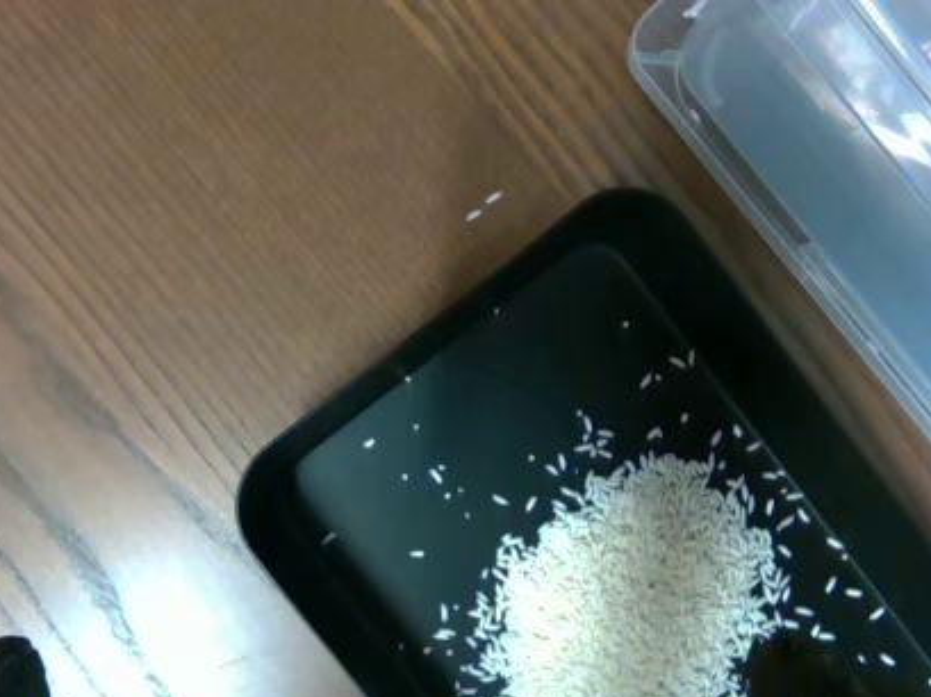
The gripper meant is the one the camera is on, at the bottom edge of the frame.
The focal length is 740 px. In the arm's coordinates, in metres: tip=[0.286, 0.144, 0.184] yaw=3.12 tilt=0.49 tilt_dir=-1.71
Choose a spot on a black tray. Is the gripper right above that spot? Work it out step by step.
Black tray: pixel (611, 299)
Spot straight below the gripper: (359, 516)
Gap right in the image ≈ 0.097 m
Gap up in the image ≈ 0.085 m
Image right, in the arm's axes = (cos(yaw), sin(yaw)) = (cos(3.12), sin(3.12)) = (-1.000, 0.022)
Image up, in the arm's axes = (-sin(yaw), cos(yaw)) = (-0.022, -1.000)
Move = gap right · image right + gap up · image up = 0.097 · (-1.000, 0.022) + 0.085 · (-0.022, -1.000) = (-0.099, -0.083) m
Target = tip + move = (0.286, 0.144) + (-0.099, -0.083) = (0.187, 0.061) m
Length of the move = √((-0.099)² + (-0.083)²) = 0.129 m
Lined up (within 0.02 m)? 0.129 ≥ 0.02, so no
